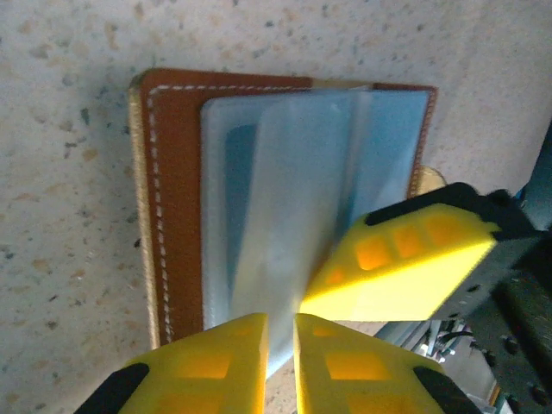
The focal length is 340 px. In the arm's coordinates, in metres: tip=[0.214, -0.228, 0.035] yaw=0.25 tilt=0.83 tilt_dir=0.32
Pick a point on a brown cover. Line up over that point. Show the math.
Brown cover: at (167, 97)
Where the gripper would land: (238, 300)
Offset right in the image ≈ -0.015 m
Offset up in the image ≈ 0.063 m
Image right, in the arm's axes = (cos(yaw), sin(yaw)) = (cos(0.25), sin(0.25)) = (0.969, 0.247)
Image up, in the arm's axes = (-sin(yaw), cos(yaw)) = (-0.247, 0.969)
Move = offset right * image right + offset up * image up = -0.015 * (0.969, 0.247) + 0.063 * (-0.247, 0.969) = (-0.030, 0.057) m
New position = tip + move = (0.214, -0.228) + (-0.030, 0.057) = (0.184, -0.171) m
Length of the move = sqrt((-0.030)^2 + 0.057^2) = 0.064 m
Lined up to begin with (within 0.02 m)? 0.064 >= 0.02, so no
